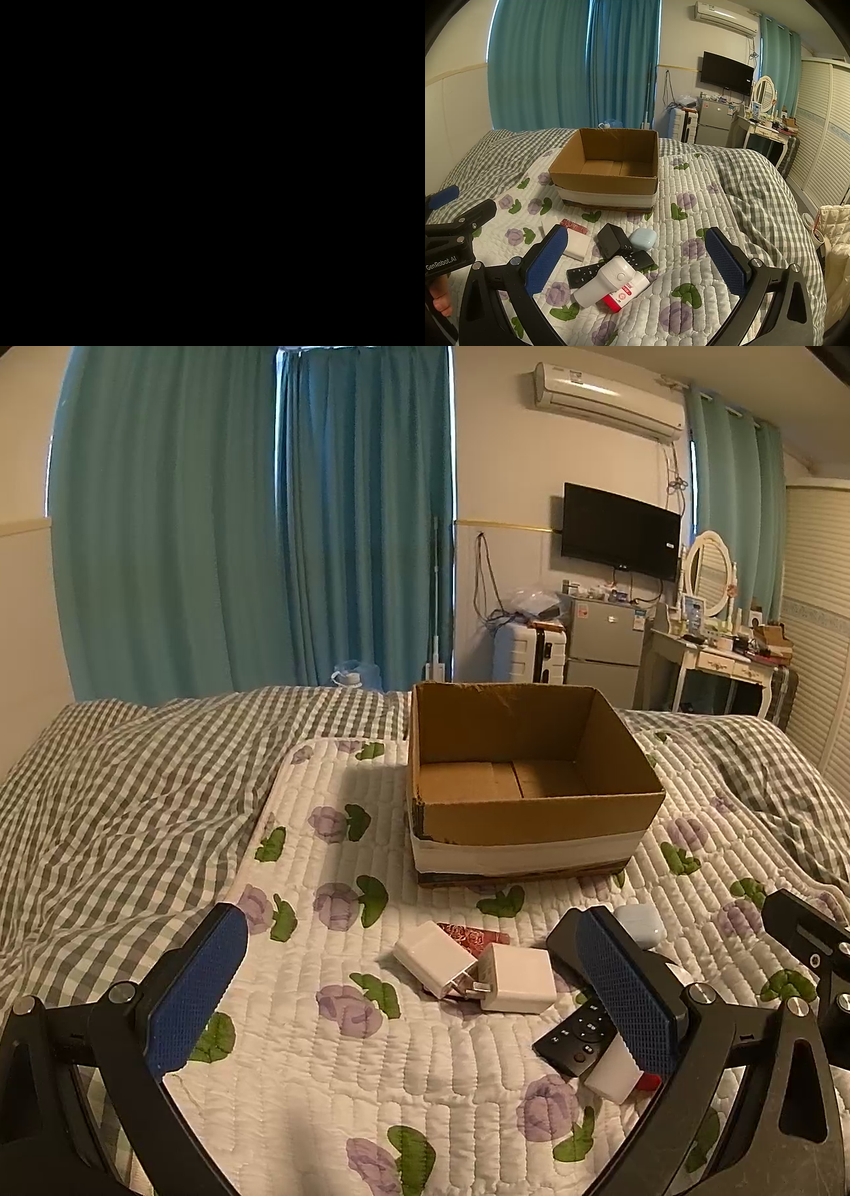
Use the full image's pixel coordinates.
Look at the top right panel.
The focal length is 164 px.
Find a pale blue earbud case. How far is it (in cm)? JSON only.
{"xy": [643, 237], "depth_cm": 30.1}
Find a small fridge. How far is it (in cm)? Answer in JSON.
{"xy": [713, 120], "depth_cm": 161.2}
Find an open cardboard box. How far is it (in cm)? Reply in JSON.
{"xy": [608, 184], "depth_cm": 29.8}
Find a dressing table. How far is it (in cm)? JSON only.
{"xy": [765, 130], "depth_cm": 144.0}
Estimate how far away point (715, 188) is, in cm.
34.2
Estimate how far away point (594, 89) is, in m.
1.983
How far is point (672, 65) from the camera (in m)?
1.686
